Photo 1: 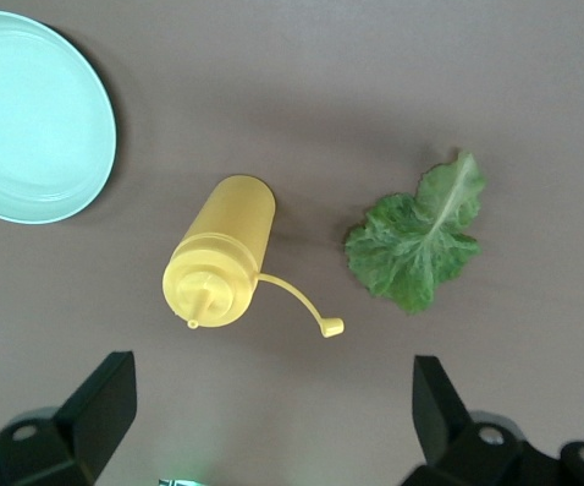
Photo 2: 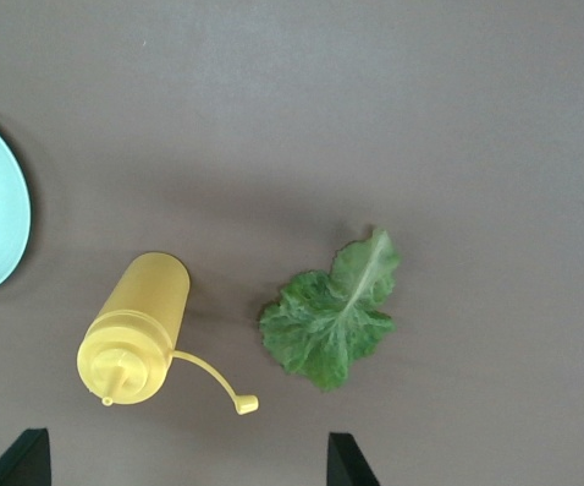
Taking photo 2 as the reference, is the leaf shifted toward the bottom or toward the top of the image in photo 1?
Toward the top

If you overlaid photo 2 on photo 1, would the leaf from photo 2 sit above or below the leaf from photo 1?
Below

